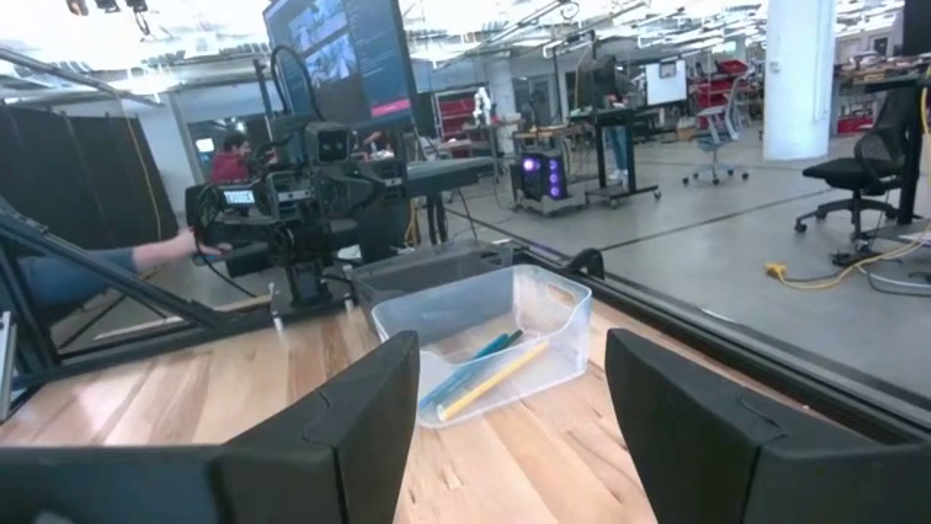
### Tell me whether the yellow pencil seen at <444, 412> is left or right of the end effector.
left

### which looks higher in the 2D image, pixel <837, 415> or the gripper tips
the gripper tips

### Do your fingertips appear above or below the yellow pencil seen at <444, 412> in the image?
above

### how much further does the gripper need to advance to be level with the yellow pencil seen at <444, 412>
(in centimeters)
24.8

